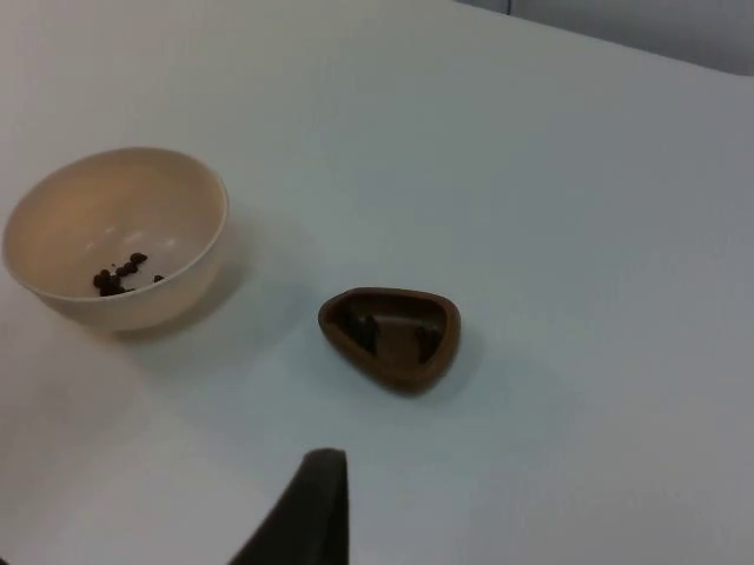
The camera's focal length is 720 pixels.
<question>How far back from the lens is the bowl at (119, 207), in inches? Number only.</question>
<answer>21.0</answer>
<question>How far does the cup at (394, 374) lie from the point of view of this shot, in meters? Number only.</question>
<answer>0.439</answer>
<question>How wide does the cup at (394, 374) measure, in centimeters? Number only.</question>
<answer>8.9</answer>
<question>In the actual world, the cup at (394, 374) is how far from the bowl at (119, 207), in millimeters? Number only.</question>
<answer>250</answer>
